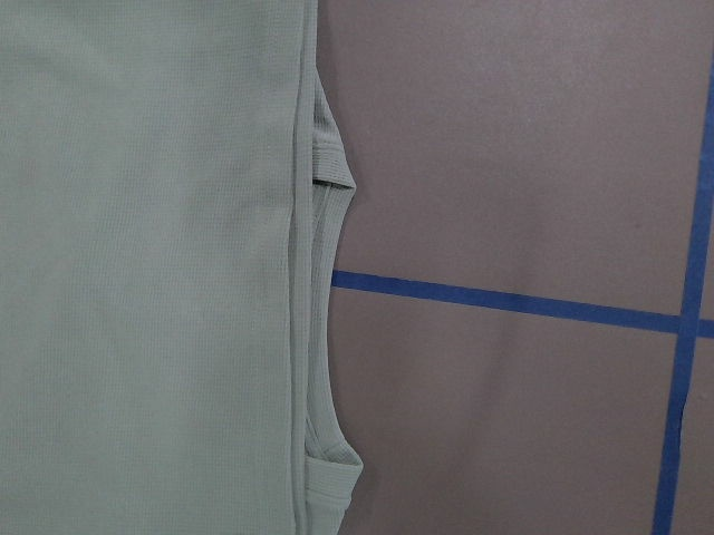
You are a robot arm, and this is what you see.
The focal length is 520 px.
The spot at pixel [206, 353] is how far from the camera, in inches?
It's 12.0in away.
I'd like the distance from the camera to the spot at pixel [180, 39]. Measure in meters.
Depth: 0.317m.
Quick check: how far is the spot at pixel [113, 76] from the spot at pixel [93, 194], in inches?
About 3.0in, straight-line.
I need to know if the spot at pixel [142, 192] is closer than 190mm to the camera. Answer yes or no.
no
